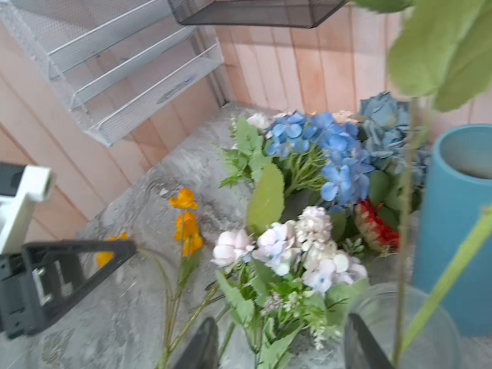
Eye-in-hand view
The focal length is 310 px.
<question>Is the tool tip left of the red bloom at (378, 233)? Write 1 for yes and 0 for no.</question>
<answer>1</answer>
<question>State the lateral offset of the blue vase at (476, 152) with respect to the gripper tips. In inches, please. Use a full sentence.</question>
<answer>For the fingers to line up with the blue vase at (476, 152), the hand should shift 7 inches to the right.</answer>
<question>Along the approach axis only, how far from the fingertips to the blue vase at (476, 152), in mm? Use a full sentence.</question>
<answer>The forward offset of the blue vase at (476, 152) from the gripper's fingertips along the gripper's axis is 185 millimetres.</answer>
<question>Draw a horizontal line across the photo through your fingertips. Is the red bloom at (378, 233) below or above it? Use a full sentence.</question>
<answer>The red bloom at (378, 233) appears above the fingertips in the photo.</answer>
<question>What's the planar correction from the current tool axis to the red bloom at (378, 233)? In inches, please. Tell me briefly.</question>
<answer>Go 5 inches to the right and 7 inches down.</answer>
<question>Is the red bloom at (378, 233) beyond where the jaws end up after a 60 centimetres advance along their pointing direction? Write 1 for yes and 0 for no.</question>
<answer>0</answer>
